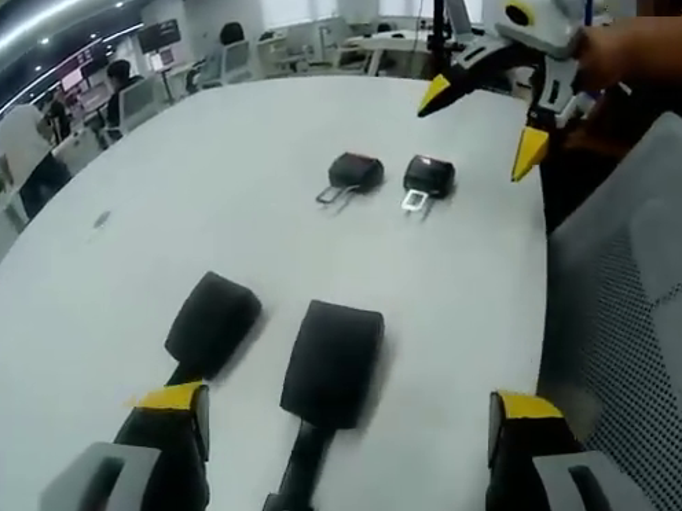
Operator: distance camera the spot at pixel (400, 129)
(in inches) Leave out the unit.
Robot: 16.4
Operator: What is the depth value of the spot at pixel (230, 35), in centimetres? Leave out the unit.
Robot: 228.4
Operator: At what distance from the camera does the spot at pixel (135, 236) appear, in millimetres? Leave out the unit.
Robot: 307
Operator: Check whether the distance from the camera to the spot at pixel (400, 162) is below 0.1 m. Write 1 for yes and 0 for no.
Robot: 0
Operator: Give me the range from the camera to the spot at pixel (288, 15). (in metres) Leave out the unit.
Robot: 3.448
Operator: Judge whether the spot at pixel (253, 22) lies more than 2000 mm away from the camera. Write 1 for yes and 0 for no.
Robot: 1
